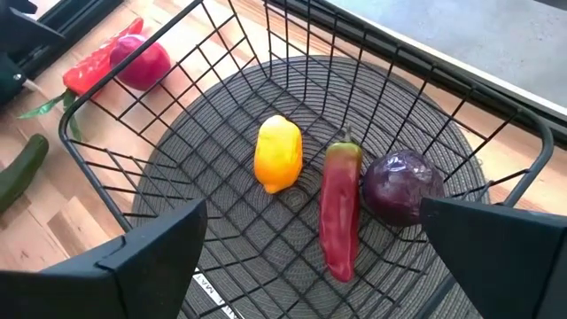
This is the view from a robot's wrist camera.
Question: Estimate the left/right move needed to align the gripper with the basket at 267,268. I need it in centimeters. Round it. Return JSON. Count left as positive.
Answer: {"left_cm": 3}

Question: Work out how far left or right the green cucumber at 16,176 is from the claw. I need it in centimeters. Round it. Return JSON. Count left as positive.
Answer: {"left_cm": 34}

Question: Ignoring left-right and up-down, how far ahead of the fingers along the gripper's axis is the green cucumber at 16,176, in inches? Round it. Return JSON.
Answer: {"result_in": 9}

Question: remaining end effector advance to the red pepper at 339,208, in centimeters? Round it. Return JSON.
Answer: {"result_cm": 13}

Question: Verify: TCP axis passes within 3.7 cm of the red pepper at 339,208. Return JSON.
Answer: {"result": false}

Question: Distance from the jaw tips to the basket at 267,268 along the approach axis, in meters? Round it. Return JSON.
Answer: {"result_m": 0.13}

